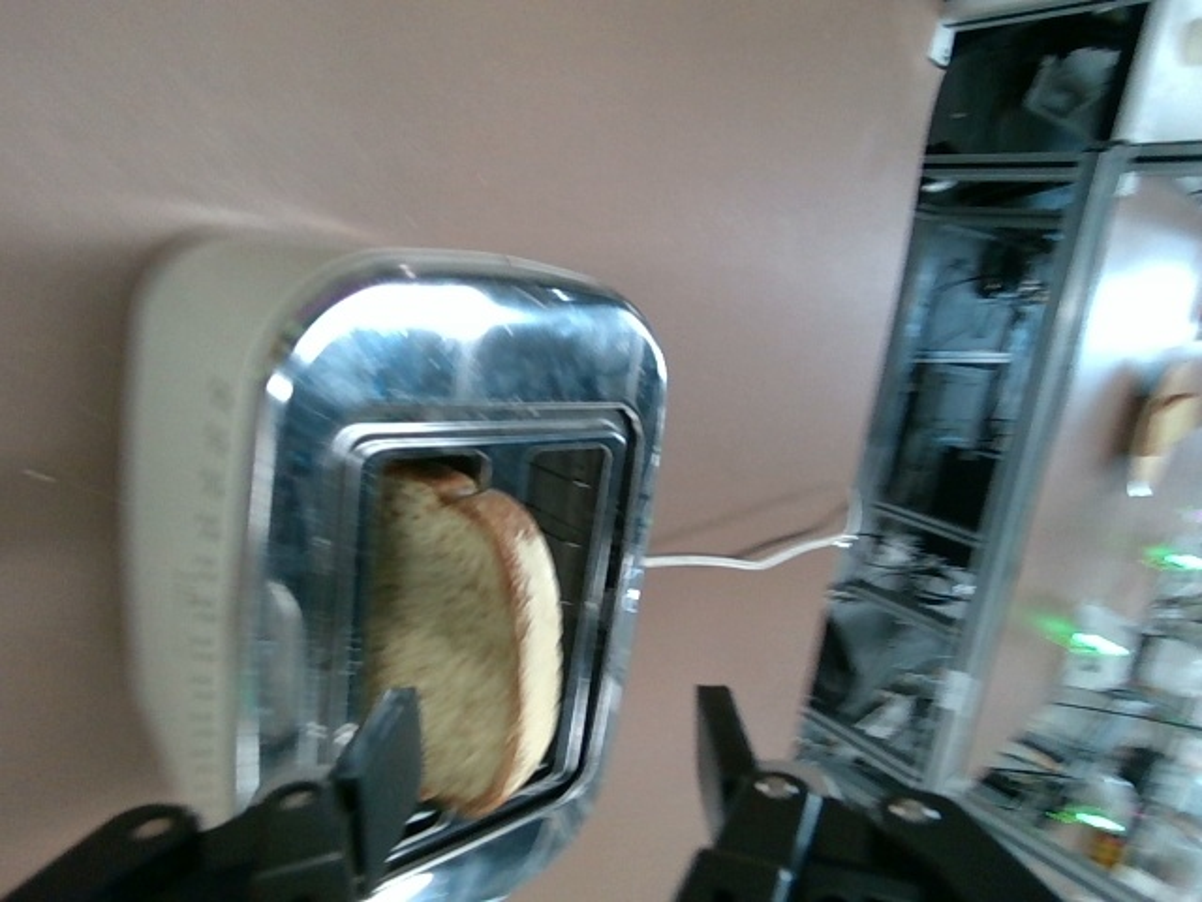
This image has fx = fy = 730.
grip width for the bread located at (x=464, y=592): 6 cm
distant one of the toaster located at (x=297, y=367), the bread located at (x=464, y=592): The bread
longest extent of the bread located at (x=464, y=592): 11 cm
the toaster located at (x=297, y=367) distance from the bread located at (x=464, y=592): 8 cm
